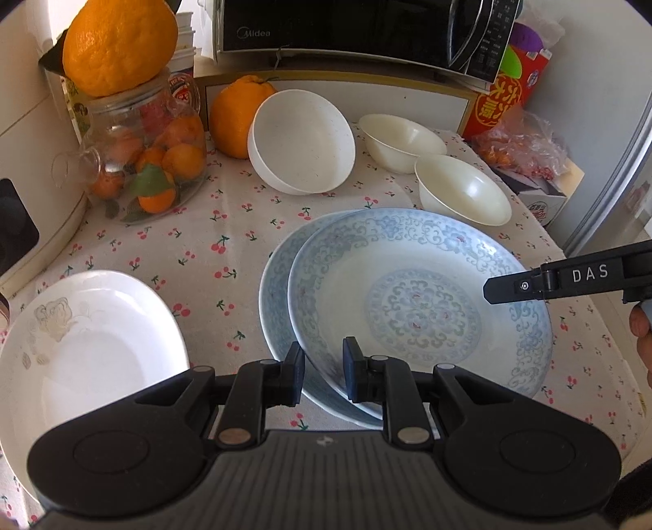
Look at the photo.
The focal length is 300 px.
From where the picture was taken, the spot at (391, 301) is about 202 millimeters away.
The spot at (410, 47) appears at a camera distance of 330 millimeters.
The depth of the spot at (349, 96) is 415 millimeters.
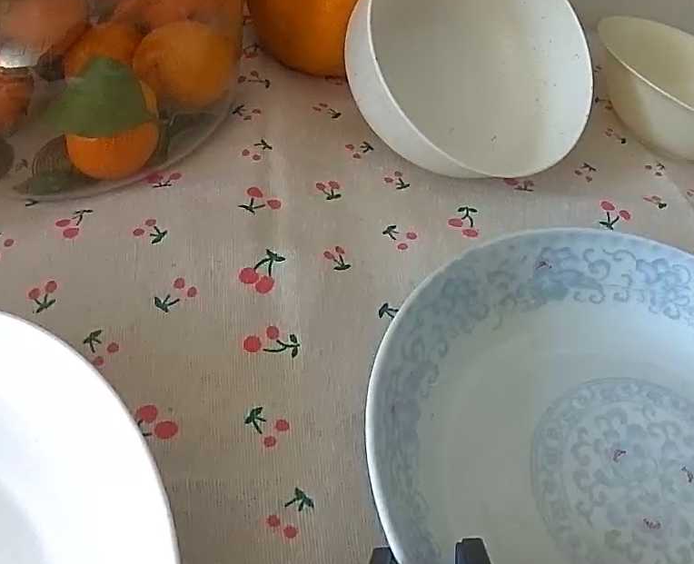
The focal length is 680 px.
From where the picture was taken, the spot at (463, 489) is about 178 millimeters away.
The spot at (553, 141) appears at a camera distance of 276 millimeters.
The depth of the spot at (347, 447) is 191 millimeters.
